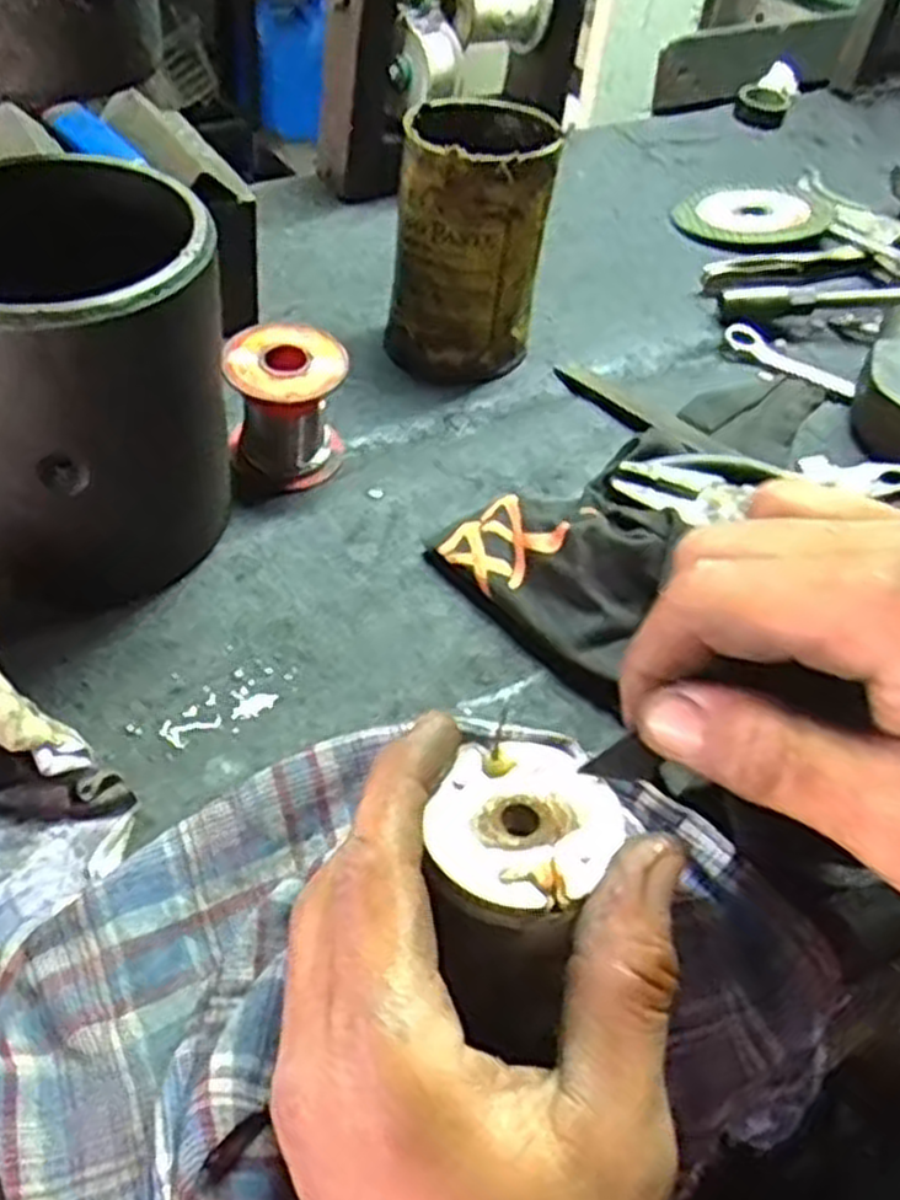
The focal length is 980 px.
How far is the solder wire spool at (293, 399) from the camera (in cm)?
43.6
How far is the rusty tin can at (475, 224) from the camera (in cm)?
48.7
